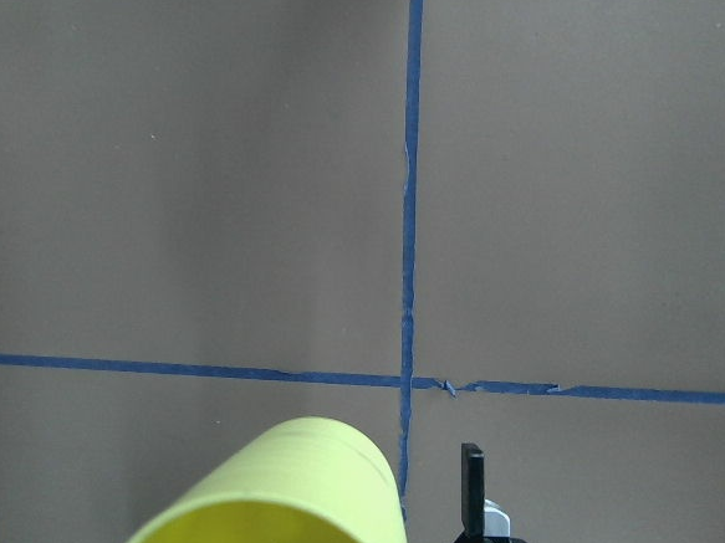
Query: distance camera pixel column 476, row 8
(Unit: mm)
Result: Somewhere near 442 millimeters.
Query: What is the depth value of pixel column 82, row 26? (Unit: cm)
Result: It's roughly 46.9 centimeters from the lens.
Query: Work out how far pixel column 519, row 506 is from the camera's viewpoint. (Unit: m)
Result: Estimated at 0.494 meters.
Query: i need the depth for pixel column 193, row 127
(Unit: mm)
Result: 473 millimeters from the camera.
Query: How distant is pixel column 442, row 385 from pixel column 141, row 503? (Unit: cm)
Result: 29.9 centimeters
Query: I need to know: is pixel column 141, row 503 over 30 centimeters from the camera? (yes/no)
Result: Yes
